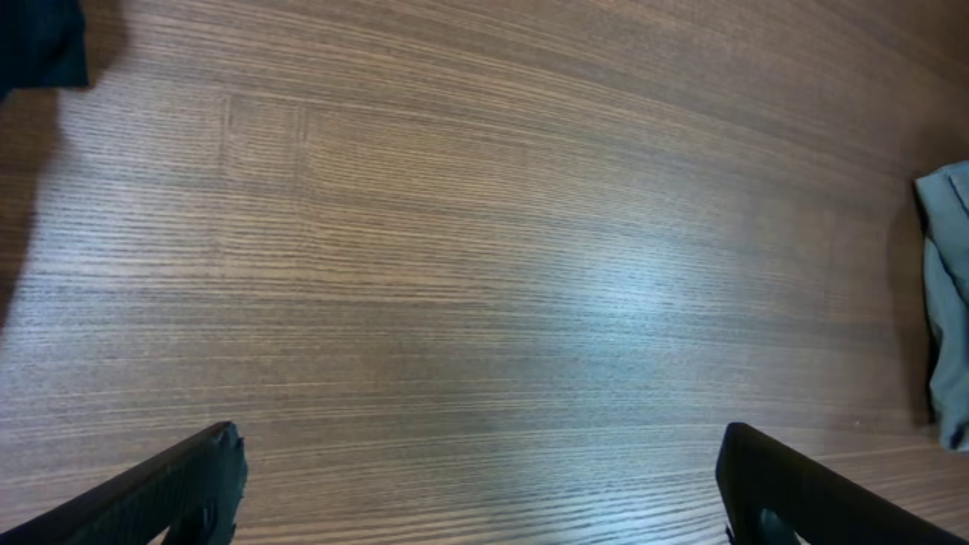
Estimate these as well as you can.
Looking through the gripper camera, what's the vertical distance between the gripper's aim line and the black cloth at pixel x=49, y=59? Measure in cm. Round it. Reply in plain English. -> The vertical component of the black cloth's offset from the gripper axis, in the wrist image, is 6cm up.
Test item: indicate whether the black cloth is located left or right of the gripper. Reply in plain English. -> To line up with the black cloth, the gripper must shift left.
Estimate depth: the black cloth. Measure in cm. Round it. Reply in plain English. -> Seen from the camera, the black cloth lies at a depth of 20cm.
